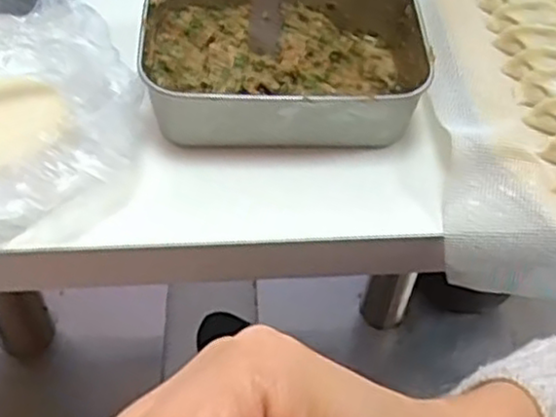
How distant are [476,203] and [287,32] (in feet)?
0.54

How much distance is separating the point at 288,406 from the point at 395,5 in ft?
1.19

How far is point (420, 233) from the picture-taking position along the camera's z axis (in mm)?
432

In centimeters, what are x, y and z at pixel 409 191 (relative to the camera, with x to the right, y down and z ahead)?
(8.3, -1.1, 45.0)

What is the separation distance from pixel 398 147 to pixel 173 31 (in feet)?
0.54

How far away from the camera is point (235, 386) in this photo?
19.0 centimetres

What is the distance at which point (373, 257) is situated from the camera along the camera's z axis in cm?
44.4

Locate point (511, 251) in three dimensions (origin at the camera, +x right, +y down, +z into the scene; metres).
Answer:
(0.140, 0.025, 0.426)

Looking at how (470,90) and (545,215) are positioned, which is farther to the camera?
(470,90)

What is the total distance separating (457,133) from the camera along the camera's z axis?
0.43 m

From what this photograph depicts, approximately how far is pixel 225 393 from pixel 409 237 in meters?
0.26

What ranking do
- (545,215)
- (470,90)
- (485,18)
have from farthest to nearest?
(485,18) > (470,90) > (545,215)

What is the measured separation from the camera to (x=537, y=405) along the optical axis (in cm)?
25.1

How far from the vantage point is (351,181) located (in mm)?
452

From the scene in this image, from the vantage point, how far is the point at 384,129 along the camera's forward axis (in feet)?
1.46

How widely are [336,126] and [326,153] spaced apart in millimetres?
23

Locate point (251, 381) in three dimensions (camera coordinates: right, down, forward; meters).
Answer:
(-0.006, 0.043, 0.191)

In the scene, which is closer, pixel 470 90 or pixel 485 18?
pixel 470 90

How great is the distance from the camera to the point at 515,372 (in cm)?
26.4

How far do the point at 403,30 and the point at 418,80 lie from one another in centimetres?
5.6

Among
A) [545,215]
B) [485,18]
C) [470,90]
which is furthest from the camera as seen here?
[485,18]

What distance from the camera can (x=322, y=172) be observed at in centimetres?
45.3
